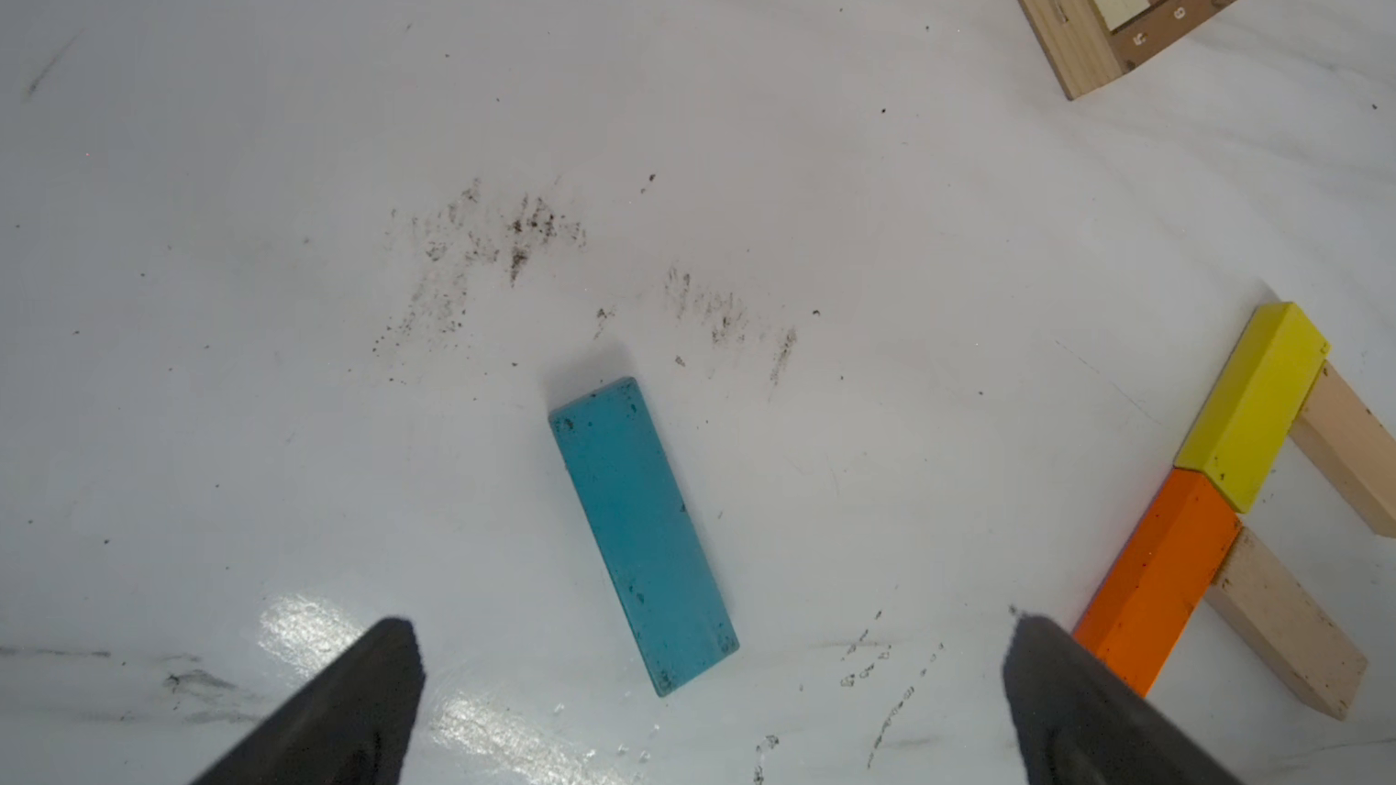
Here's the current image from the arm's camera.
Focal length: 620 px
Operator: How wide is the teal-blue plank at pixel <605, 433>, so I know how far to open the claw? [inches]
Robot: For the teal-blue plank at pixel <605, 433>, the width is 1.1 inches.
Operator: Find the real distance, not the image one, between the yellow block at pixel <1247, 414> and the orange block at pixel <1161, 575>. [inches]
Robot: A string stretched from the yellow block at pixel <1247, 414> to the orange block at pixel <1161, 575> would measure 3.1 inches.
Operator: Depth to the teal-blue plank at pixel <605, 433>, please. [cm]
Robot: In camera coordinates, the teal-blue plank at pixel <605, 433> has a depth of 19.3 centimetres.
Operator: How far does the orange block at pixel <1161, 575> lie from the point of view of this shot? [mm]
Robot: Measured from the camera, the orange block at pixel <1161, 575> is 244 millimetres away.
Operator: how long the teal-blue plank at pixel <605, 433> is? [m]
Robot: Taking its longest dimension, the teal-blue plank at pixel <605, 433> measures about 0.089 metres.
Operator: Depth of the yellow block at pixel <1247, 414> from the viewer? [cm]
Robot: The depth of the yellow block at pixel <1247, 414> is 26.3 centimetres.
